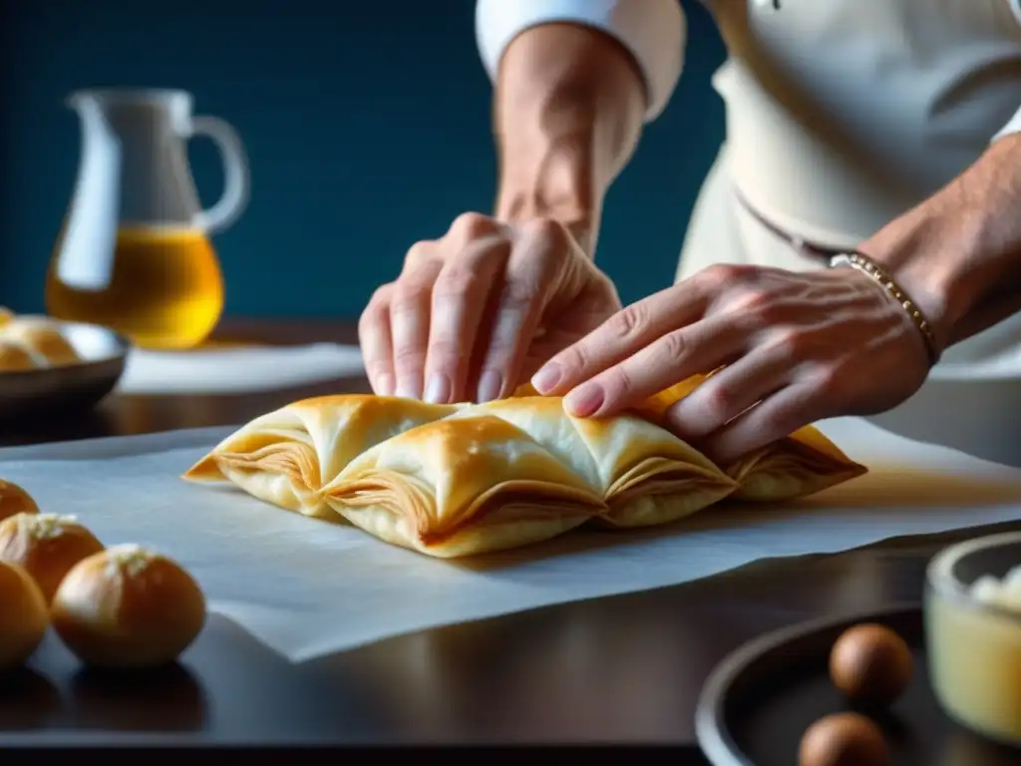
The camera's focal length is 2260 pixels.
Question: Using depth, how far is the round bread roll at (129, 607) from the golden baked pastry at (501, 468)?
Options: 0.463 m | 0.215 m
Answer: 0.215 m

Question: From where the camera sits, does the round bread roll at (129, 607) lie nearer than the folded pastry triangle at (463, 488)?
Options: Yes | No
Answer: Yes

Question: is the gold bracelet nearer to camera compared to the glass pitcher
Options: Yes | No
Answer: Yes

